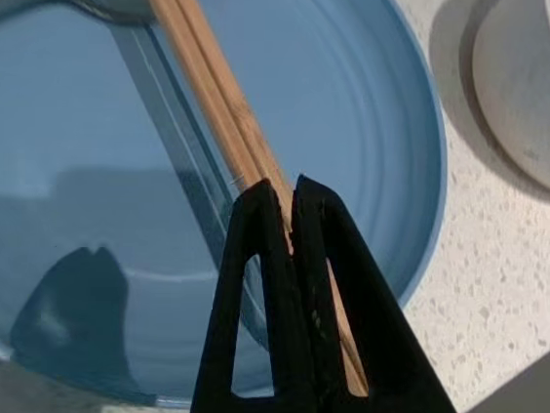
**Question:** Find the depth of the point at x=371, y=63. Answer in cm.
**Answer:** 25cm.

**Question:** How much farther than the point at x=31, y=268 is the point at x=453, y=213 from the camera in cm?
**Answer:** 9cm.

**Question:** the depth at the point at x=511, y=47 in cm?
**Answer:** 27cm.

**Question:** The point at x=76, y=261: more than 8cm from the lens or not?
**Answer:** Yes.

